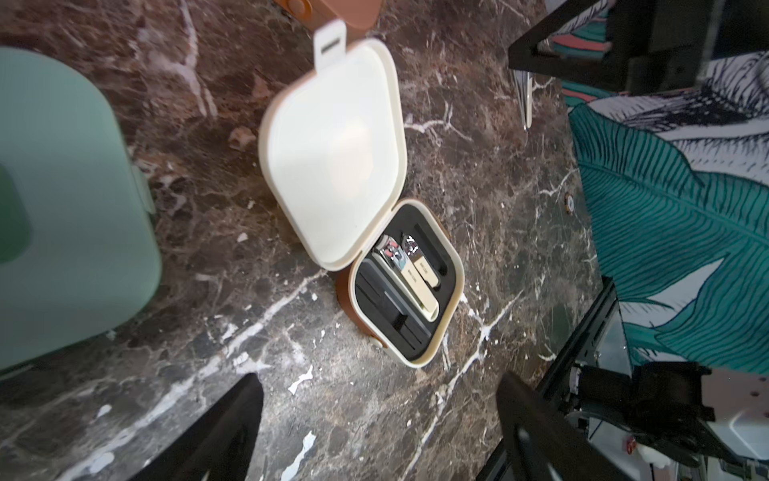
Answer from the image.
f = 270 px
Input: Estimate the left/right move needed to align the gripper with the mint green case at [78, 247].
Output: Approximately 0.117 m left.
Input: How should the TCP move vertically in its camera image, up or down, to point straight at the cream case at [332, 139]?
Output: Up in the wrist-cam view.
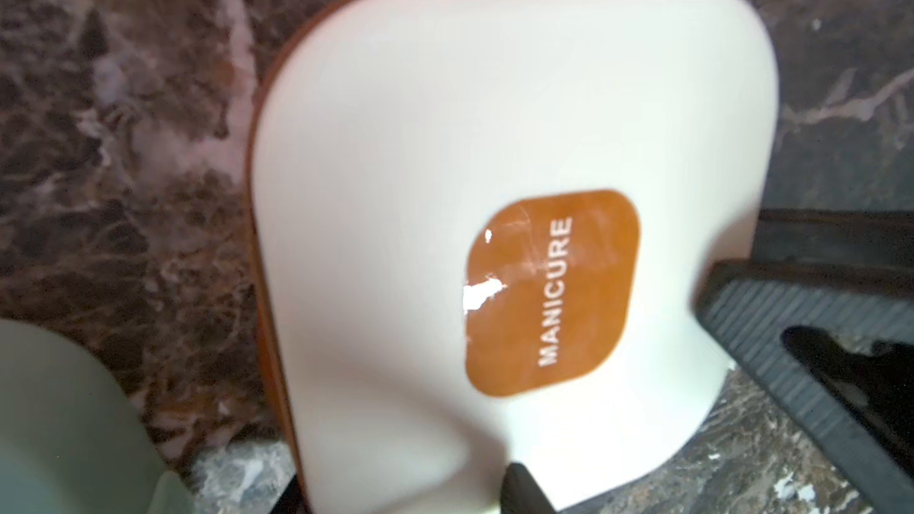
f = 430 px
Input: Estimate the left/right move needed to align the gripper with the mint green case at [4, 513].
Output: Approximately 0.058 m left.
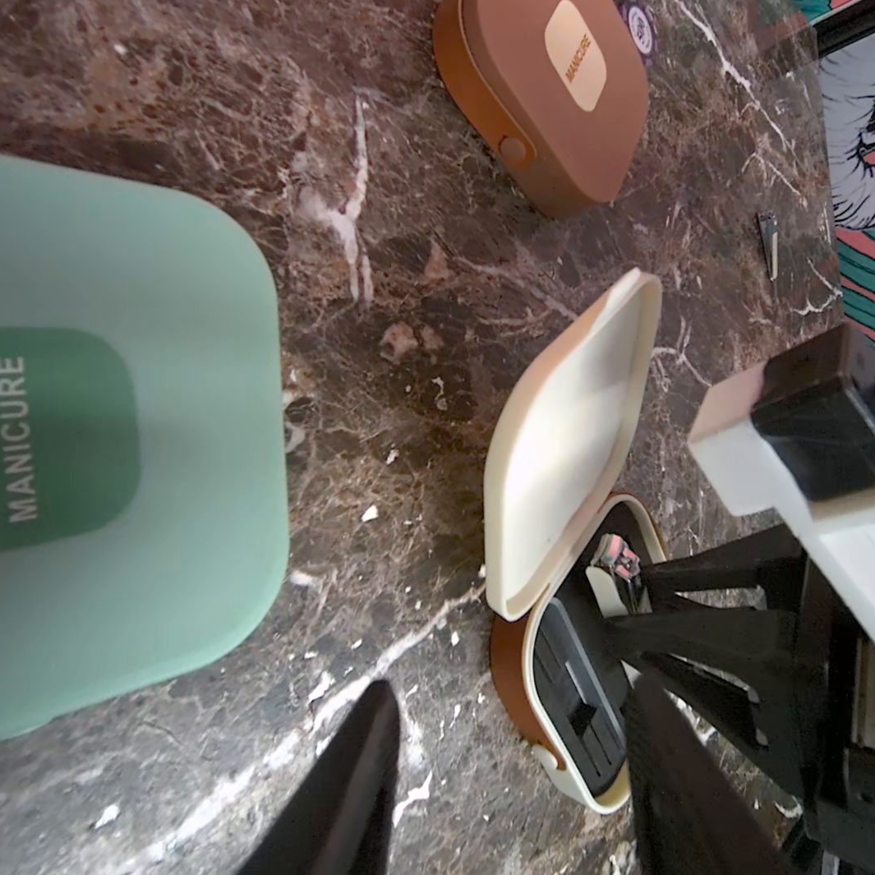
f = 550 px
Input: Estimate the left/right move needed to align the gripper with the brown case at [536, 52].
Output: Approximately 0.012 m right.
